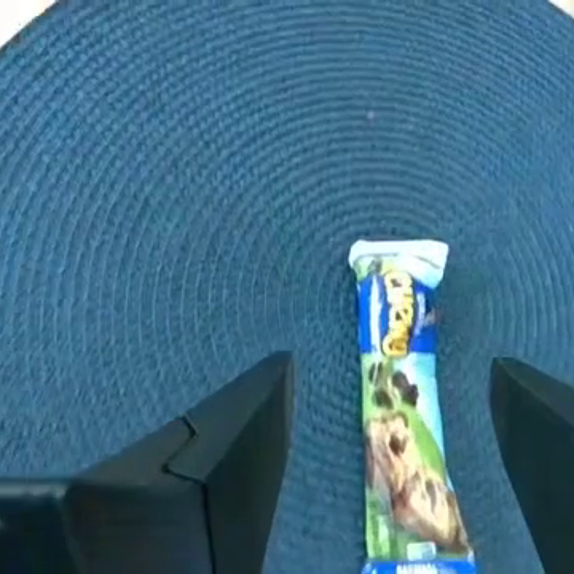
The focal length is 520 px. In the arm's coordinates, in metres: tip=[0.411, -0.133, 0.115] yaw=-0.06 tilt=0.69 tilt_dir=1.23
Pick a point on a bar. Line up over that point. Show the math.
Bar: at (404, 418)
Where the gripper would land: (327, 416)
Gap right in the picture ≈ 0.026 m
Gap up in the picture ≈ -0.002 m
Picture right, in the arm's axes = (cos(yaw), sin(yaw)) = (cos(-0.06), sin(-0.06)) = (0.998, -0.060)
Picture up, in the arm's axes = (-sin(yaw), cos(yaw)) = (0.060, 0.998)
Move = gap right × picture right + gap up × picture up = 0.026 × (0.998, -0.060) + (-0.002) × (0.060, 0.998) = (0.026, -0.004) m
Target = tip + move = (0.411, -0.133) + (0.026, -0.004) = (0.437, -0.137) m
Length of the move = √(0.026² + (-0.004)²) = 0.026 m
Lined up already (within 0.02 m)? 0.026 ≥ 0.02, so no
